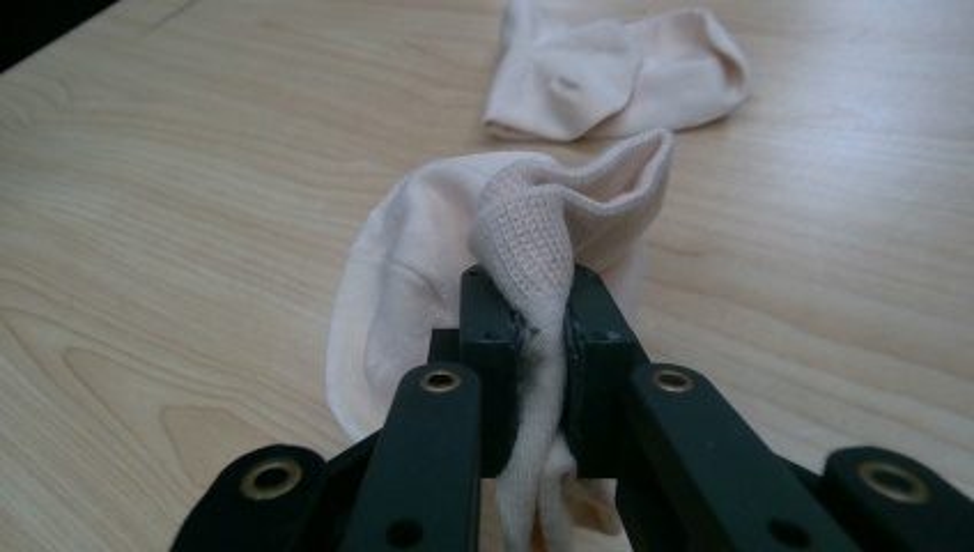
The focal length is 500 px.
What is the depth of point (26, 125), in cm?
30.2
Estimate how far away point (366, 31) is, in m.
0.307
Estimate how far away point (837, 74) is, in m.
0.221
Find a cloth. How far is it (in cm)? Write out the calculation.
Pixel: (603, 79)
Edge pixels: (497, 70), (747, 70)
Size in pixels = 747 − 497 = 250 px
Real size ≈ 10.7 cm
Depth = focal length × real size / size in pixels = 500 × 10.7 / 250 = 21.4 cm
